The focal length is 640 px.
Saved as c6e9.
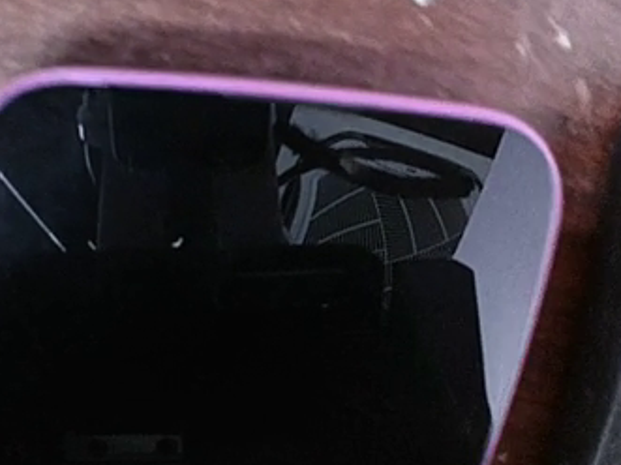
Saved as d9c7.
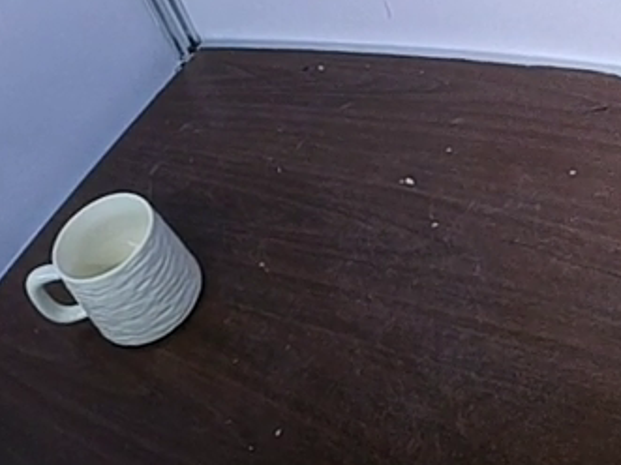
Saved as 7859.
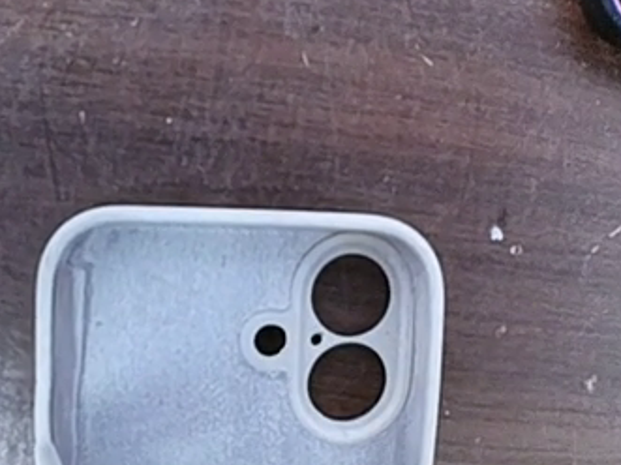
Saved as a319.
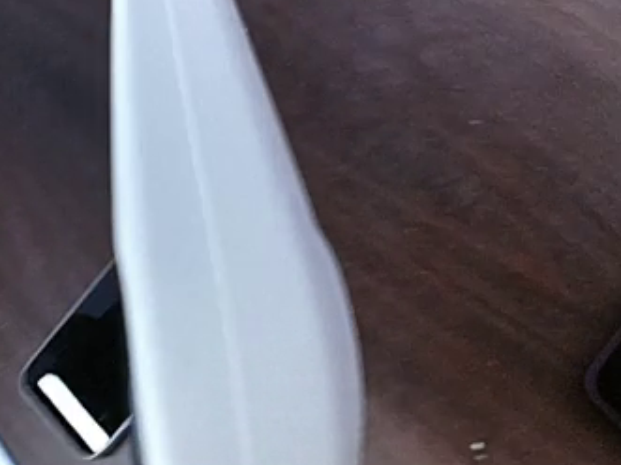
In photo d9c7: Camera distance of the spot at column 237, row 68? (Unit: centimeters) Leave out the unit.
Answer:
73.8
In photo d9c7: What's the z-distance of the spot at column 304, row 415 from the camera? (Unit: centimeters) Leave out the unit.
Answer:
41.9
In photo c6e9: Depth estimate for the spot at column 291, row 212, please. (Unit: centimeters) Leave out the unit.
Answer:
7.7
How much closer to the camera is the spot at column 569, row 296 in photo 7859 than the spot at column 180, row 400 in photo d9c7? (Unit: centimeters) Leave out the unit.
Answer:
31.6
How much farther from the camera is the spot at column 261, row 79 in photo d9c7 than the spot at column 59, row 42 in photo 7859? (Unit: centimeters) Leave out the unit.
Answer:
58.9
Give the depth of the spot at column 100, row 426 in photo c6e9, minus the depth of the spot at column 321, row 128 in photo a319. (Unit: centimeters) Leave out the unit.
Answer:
-27.6
